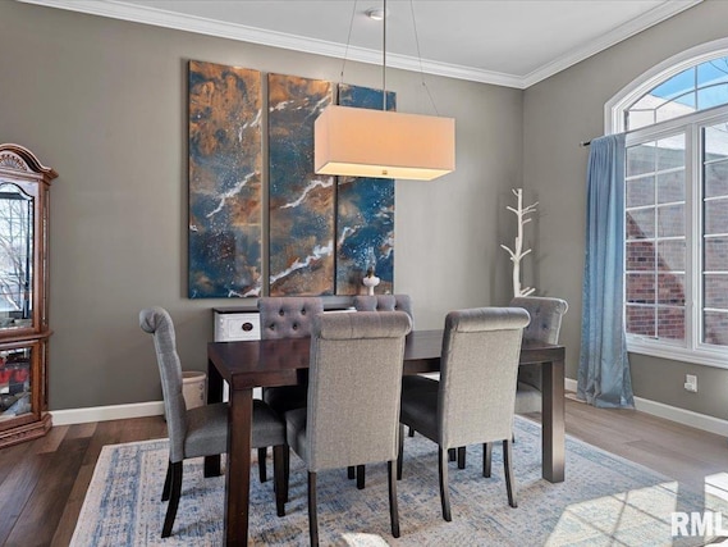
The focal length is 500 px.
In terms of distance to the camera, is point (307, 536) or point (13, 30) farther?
point (13, 30)

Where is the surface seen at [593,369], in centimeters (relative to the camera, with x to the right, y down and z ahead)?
(202, 85, 443)

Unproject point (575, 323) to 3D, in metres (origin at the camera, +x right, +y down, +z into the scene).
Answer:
(2.03, 0.48, 4.83)

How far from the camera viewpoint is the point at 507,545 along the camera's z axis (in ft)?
7.10

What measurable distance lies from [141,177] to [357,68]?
2.21 meters

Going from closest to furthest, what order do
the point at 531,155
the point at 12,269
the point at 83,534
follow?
1. the point at 83,534
2. the point at 12,269
3. the point at 531,155

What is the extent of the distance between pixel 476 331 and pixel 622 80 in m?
3.26

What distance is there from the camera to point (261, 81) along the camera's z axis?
173 inches

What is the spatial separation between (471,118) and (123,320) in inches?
152

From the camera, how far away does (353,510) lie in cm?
247

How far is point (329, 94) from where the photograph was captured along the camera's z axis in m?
4.62

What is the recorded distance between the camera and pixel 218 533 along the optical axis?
225 centimetres

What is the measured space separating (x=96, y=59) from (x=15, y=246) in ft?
5.14

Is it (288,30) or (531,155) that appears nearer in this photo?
(288,30)

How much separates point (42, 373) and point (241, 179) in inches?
81.5

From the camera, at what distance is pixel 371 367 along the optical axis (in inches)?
85.0

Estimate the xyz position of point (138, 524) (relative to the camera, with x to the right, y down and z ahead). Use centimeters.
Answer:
(-103, 115, 232)

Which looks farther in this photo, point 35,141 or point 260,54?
point 260,54

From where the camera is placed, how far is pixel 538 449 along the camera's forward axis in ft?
10.8

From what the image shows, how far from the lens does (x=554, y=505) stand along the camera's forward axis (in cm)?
252

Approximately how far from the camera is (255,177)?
4.33 meters

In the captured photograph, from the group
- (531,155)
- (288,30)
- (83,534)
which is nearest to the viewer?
(83,534)

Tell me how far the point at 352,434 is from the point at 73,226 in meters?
2.91
